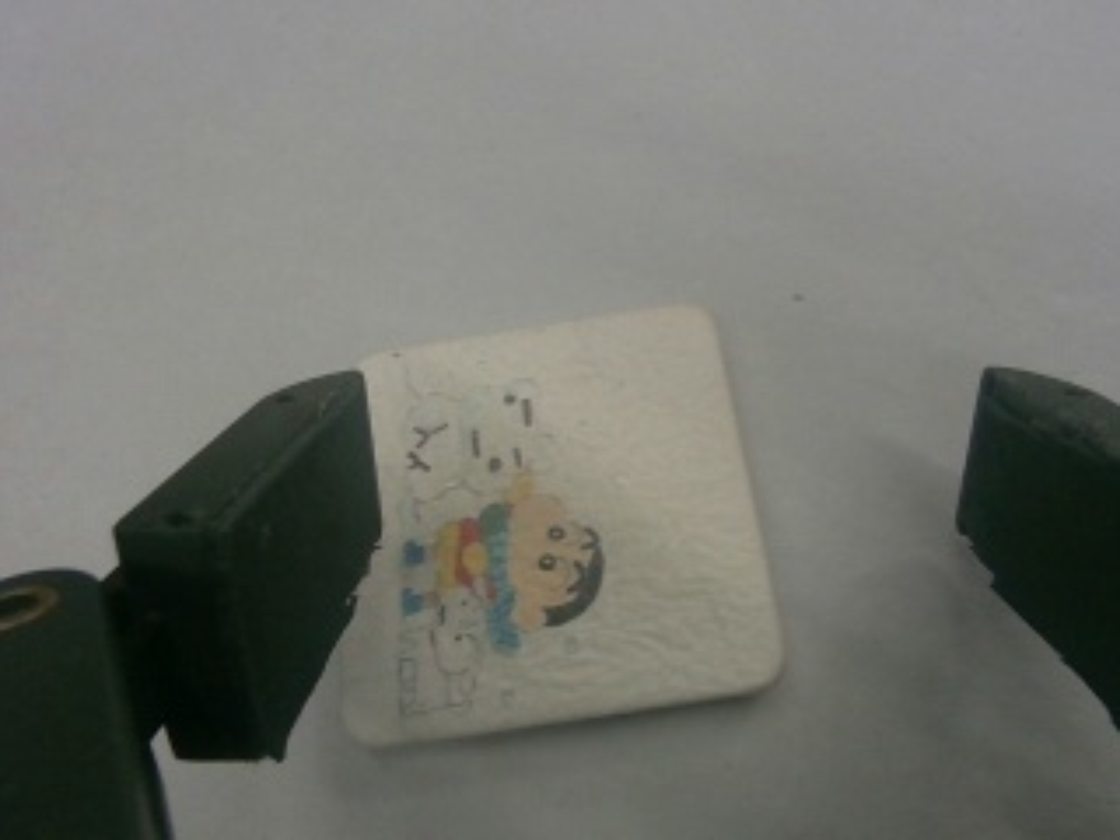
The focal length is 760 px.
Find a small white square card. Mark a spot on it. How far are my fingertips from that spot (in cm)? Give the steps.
Where the fingertips would meet: at (674, 463), depth ≈ 11.2 cm
Small white square card: at (568, 603), depth ≈ 9.9 cm
Forward = object depth − fingertip depth = 9.9 − 11.2 = -1.3 cm
Right of the fingertips ≈ -1.5 cm
Down from the fingertips ≈ 1.7 cm
Total distance = √(forward² + right² + down²) = √((-1.3)² + (-1.5)² + 1.7²) = 2.6 cm
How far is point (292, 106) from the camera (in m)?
0.149
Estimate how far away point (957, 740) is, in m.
0.093
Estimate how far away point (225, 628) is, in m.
0.062
